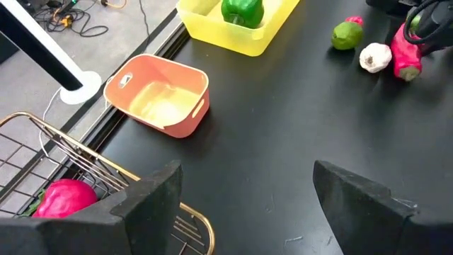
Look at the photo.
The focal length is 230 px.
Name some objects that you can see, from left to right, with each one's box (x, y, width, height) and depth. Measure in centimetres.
pink round vegetable: [33, 179, 64, 39]; 27.1 cm
white round stand: [60, 71, 42, 34]; 162.6 cm
orange plastic basket: [104, 54, 106, 84]; 40.0 cm
yellow plastic bin: [177, 0, 122, 57]; 41.4 cm
green lime: [331, 22, 32, 28]; 37.9 cm
pink round vegetable: [345, 16, 18, 10]; 40.4 cm

